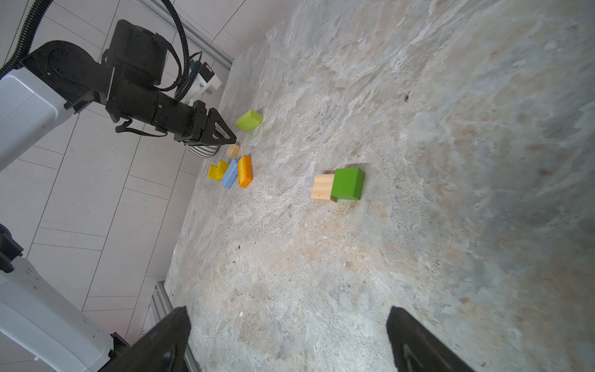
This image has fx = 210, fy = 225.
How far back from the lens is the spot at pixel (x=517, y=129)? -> 6 inches
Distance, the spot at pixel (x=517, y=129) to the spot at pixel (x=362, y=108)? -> 6 inches
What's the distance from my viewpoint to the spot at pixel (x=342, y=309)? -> 8 inches
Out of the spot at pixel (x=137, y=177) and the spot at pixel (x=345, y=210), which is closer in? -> The spot at pixel (x=345, y=210)
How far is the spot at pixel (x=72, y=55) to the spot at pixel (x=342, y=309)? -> 17 inches
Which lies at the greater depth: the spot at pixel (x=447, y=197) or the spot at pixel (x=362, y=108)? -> The spot at pixel (x=362, y=108)
